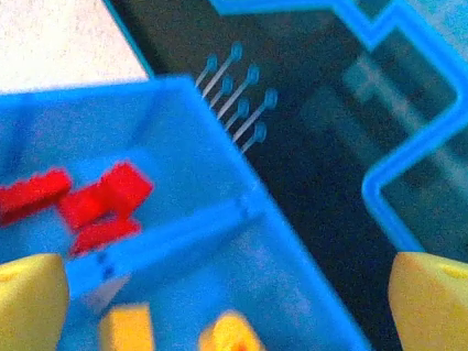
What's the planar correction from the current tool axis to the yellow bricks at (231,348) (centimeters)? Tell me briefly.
0.6 centimeters right and 27.5 centimeters down.
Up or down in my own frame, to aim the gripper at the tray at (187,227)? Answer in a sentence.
It's down.
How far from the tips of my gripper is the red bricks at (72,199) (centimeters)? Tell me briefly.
34.1 centimeters.
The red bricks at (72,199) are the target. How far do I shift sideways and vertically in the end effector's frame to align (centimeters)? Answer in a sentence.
Shift 14.2 centimeters left and 17.5 centimeters down.
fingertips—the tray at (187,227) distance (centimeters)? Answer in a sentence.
That's about 25.1 centimeters.
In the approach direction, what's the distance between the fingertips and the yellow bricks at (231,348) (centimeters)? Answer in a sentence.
That'd be 17.7 centimeters.
